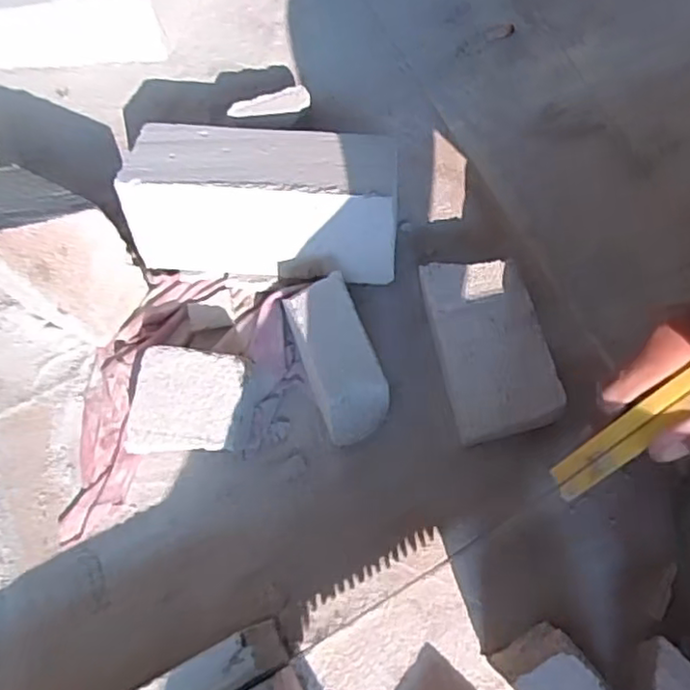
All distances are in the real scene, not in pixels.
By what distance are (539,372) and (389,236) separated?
5.67 inches

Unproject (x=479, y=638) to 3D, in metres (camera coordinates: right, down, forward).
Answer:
(0.091, 0.194, 0.443)

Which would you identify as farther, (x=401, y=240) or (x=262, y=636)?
(x=401, y=240)

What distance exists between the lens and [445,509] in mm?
467

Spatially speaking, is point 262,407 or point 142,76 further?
point 142,76

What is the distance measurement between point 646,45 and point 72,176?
543 mm

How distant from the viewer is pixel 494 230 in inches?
21.22

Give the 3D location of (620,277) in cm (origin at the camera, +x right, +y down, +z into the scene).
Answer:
(23.0, -5.6, 52.2)

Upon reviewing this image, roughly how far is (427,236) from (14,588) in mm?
395

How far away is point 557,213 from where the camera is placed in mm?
544

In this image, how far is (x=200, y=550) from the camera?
0.48 m

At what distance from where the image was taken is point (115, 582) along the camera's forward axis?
19.15 inches

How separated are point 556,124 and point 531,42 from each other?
0.329 ft

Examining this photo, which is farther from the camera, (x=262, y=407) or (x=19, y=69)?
(x=19, y=69)

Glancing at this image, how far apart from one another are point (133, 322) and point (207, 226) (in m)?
0.10

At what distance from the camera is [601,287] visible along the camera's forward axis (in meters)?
0.52

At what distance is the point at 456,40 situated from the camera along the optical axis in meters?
0.61

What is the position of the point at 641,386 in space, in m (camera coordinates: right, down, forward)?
(0.168, 0.023, 0.357)

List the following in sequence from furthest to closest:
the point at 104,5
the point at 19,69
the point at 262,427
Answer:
1. the point at 19,69
2. the point at 104,5
3. the point at 262,427

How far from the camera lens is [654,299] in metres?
0.51

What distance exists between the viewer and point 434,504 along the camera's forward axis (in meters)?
0.47

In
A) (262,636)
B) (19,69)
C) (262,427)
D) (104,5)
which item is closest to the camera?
(262,636)

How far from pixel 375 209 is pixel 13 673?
39.3 centimetres
